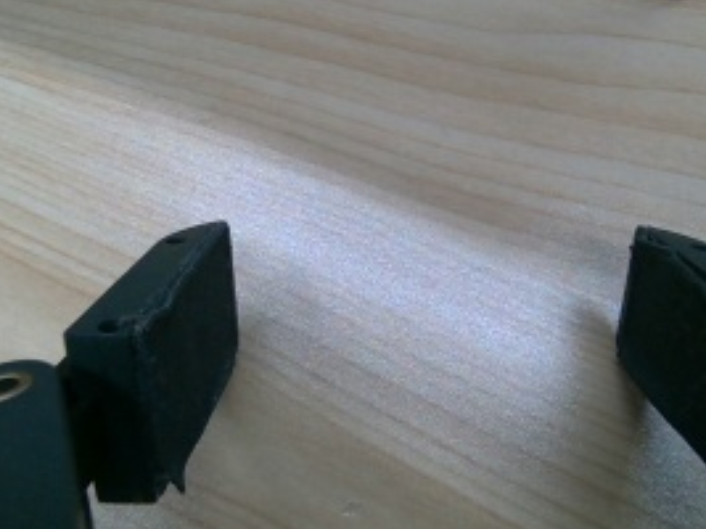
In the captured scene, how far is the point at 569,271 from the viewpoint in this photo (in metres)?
0.11

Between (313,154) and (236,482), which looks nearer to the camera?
(236,482)

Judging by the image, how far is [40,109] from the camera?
0.435ft

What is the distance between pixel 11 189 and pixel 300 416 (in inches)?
3.10

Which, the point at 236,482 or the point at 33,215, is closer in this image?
the point at 236,482

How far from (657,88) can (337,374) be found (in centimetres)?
9.9

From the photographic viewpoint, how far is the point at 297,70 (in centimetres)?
13.5

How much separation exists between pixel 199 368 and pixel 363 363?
34 millimetres

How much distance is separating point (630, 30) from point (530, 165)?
0.170 ft

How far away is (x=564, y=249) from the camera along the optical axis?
0.11 metres

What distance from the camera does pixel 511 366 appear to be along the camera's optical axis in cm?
10.2

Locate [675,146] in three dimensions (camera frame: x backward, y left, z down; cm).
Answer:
(-12.2, -7.1, -2.6)

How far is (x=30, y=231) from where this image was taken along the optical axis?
11.8cm

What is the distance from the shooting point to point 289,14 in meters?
0.14

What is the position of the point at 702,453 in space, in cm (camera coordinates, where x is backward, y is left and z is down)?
(-7.2, -4.5, 2.4)

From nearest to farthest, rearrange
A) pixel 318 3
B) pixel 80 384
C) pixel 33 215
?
pixel 80 384, pixel 33 215, pixel 318 3

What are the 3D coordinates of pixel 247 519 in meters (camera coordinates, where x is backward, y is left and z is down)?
(-0.093, 0.017, 0.040)

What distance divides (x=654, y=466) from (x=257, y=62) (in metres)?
0.12

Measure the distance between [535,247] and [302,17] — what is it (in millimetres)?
83

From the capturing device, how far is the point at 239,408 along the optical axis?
101mm

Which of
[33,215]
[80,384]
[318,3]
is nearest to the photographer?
[80,384]

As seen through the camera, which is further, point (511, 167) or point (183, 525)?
point (511, 167)

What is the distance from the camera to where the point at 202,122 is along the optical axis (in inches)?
5.09
